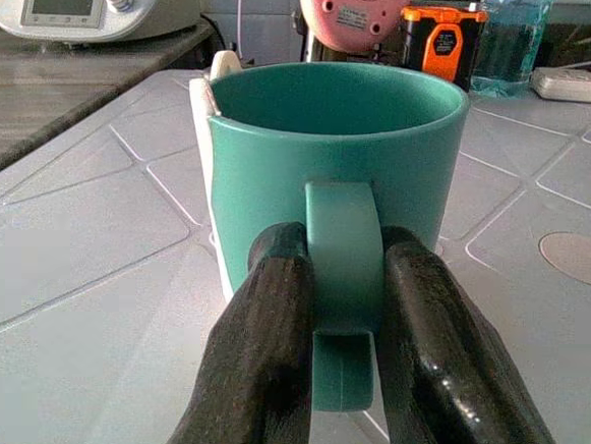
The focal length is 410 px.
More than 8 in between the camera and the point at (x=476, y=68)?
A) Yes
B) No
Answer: A) Yes
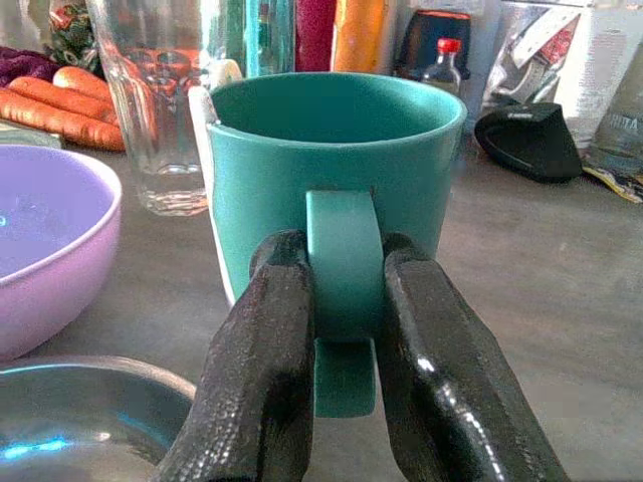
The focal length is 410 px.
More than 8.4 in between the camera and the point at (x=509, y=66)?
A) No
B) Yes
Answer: B) Yes
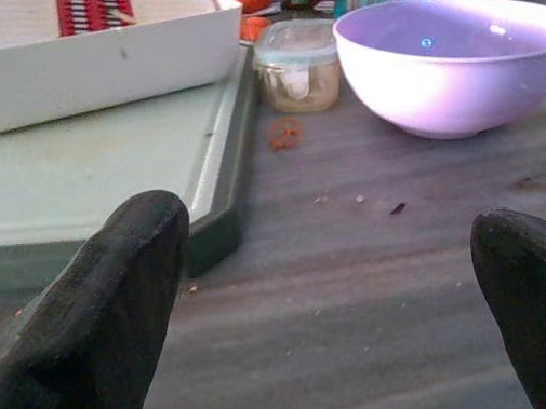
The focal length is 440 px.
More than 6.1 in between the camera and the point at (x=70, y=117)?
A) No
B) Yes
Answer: B) Yes
